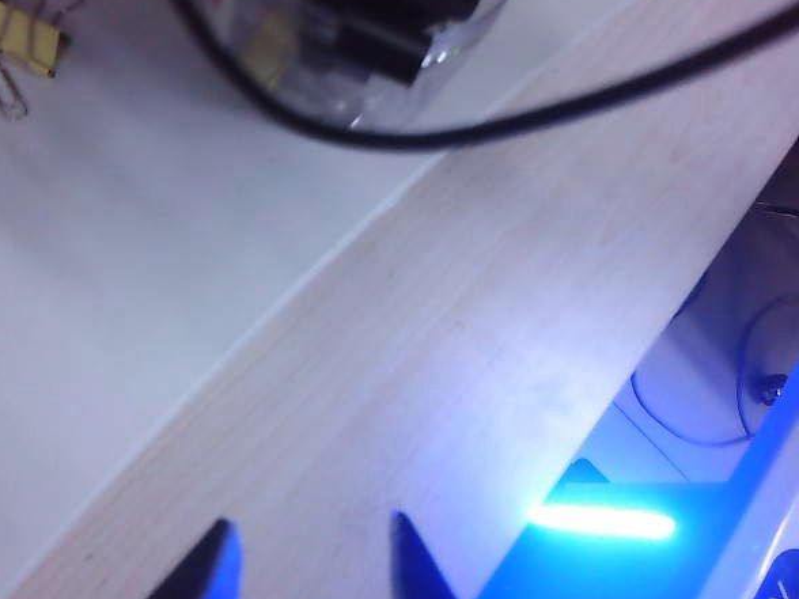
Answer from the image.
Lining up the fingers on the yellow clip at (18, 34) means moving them 110 millimetres to the left and 53 millimetres up.
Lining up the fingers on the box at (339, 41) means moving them 2 millimetres to the right and 64 millimetres up.
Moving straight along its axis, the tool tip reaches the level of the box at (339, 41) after 55 millimetres.
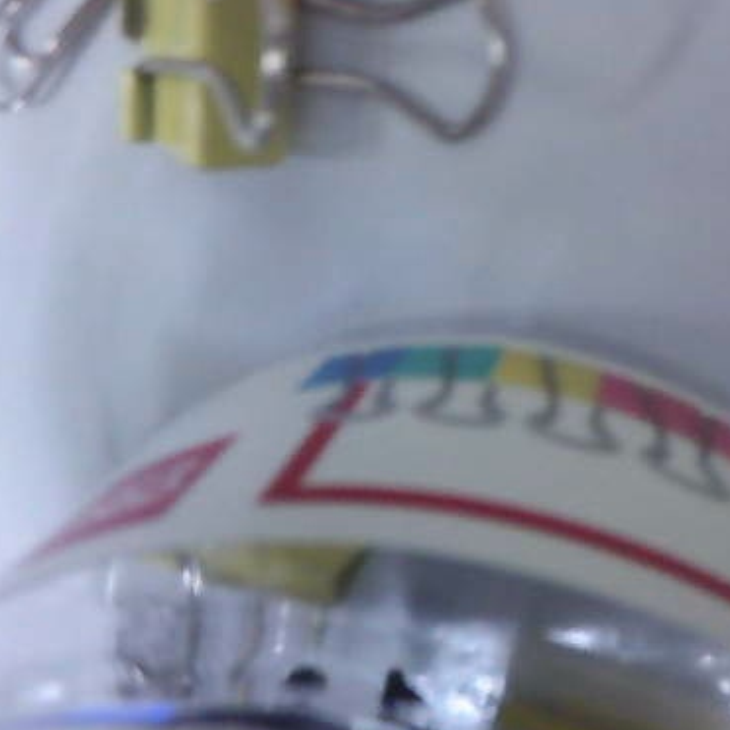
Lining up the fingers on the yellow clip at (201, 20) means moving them 10 millimetres to the left and 66 millimetres up.
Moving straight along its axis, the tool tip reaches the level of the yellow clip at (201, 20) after 12 millimetres.
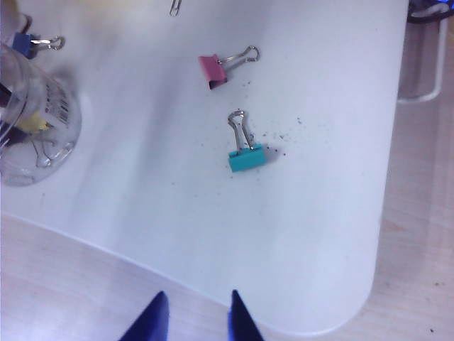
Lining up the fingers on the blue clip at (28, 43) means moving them 192 millimetres to the left and 22 millimetres up.
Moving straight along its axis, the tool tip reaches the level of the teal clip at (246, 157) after 138 millimetres.
